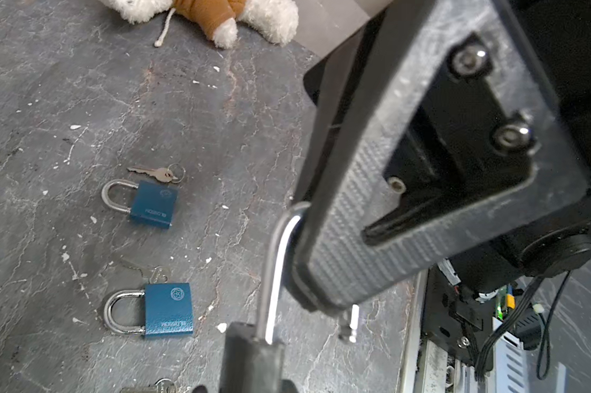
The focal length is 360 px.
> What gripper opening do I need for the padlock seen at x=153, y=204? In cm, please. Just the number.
3
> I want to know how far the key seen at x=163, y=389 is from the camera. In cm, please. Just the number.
24
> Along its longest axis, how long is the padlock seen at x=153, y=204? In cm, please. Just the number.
7
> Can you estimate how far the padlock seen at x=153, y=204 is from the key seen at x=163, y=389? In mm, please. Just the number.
137
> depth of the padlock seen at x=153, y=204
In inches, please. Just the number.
12
